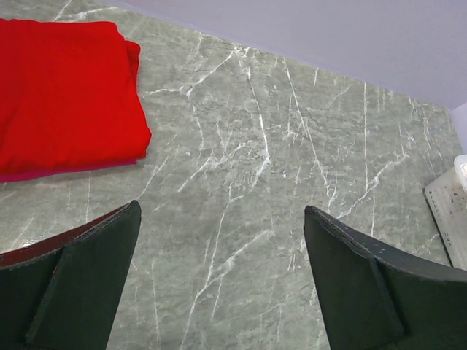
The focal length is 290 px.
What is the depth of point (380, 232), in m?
0.56
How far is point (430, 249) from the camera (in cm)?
59.6
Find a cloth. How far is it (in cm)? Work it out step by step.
Pixel: (71, 114)
Endpoints: (75, 23), (75, 170)
Apparent span = 170 - 23 = 147 px
True span ≈ 19.6 cm
Depth = focal length × true span / apparent span = 290 × 19.6 / 147 = 38.7 cm
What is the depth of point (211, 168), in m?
0.47
